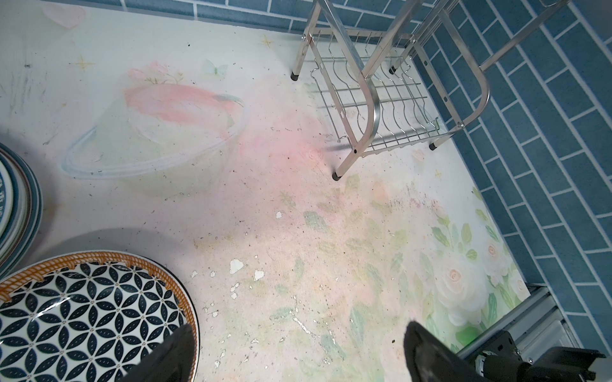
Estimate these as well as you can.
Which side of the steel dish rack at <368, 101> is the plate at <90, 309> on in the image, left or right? left
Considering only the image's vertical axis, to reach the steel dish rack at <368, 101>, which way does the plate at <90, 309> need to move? up
